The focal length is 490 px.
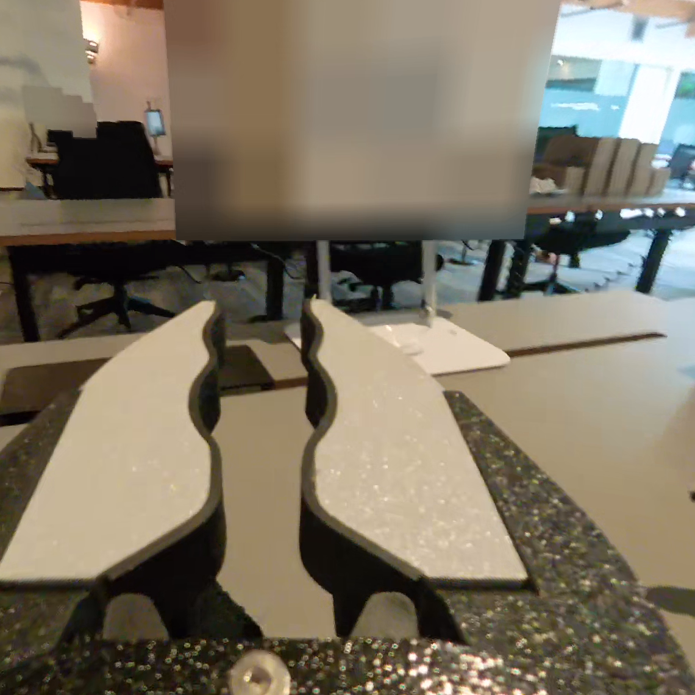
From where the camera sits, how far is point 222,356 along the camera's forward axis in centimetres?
12.0

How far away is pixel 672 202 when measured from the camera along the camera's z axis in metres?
2.573

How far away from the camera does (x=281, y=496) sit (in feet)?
1.099

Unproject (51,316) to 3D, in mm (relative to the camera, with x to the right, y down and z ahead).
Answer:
(-1727, -178, 2575)

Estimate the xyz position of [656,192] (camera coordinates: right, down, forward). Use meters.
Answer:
(1.593, -0.826, 2.976)

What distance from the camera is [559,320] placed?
2.460 feet

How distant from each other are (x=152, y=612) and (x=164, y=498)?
17 millimetres

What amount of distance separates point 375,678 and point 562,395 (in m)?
0.520

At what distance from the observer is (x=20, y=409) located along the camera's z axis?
1.263ft

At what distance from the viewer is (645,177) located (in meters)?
2.892

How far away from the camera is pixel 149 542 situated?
0.063m

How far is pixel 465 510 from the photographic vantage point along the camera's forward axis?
77 millimetres

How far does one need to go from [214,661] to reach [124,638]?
12 mm

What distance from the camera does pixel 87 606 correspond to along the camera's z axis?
0.056 meters

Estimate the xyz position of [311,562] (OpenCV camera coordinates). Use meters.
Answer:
(-0.007, 0.034, 0.078)
